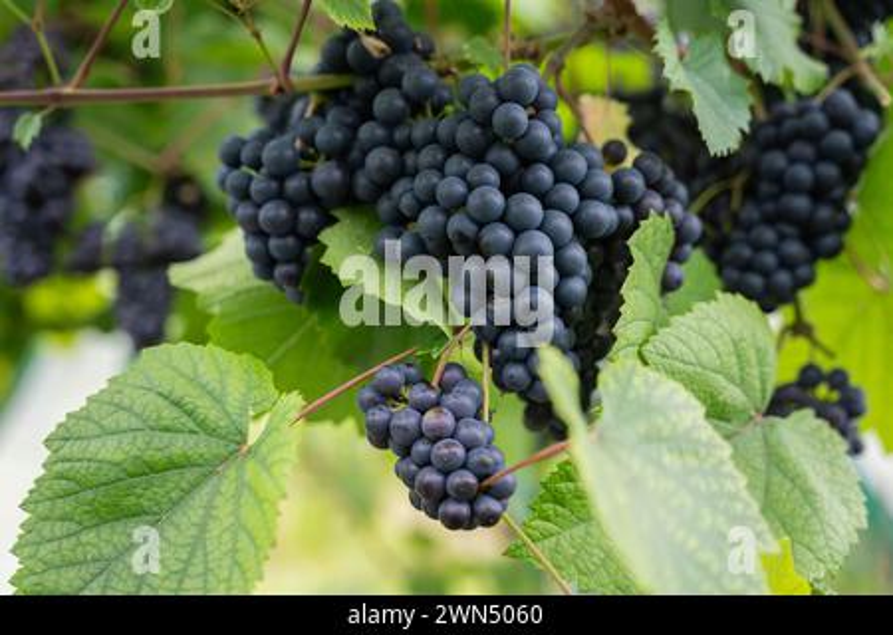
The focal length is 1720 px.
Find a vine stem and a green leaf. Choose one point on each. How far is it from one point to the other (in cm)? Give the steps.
Vine stem: at (352, 383), depth ≈ 59.7 cm
Green leaf: at (161, 481), depth ≈ 58.4 cm
Offset across the image ≈ 7.2 cm
Depth offset = 59.7 - 58.4 = 1.3 cm
Distance = sqrt(offset across the image^2 + depth offset^2) = sqrt(7.2^2 + 1.3^2) = 7.3 cm
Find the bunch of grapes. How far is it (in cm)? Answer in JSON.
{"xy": [796, 197], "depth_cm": 73.1}
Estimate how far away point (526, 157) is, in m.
0.611
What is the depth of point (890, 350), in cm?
84.3
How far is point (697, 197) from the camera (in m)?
0.757
